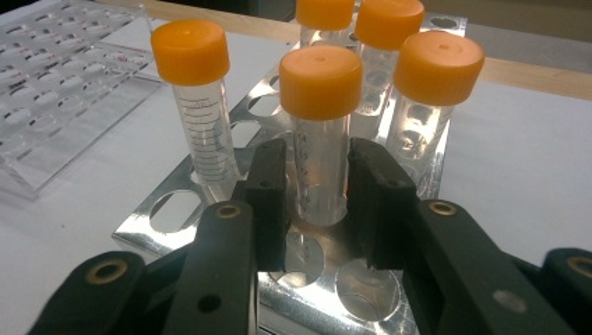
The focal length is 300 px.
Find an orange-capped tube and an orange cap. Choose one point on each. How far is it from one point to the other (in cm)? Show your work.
Orange-capped tube: at (317, 99), depth ≈ 6.5 cm
Orange cap: at (190, 48), depth ≈ 8.0 cm
Difference in the image plane ≈ 3.7 cm
Depth difference = 8.0 - 6.5 = 1.5 cm
Distance = √(difference in the image plane² + depth difference²) = √(3.7² + 1.5²) = 4.0 cm
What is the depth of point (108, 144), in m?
0.241
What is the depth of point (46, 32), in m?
0.225
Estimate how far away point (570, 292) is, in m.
0.052
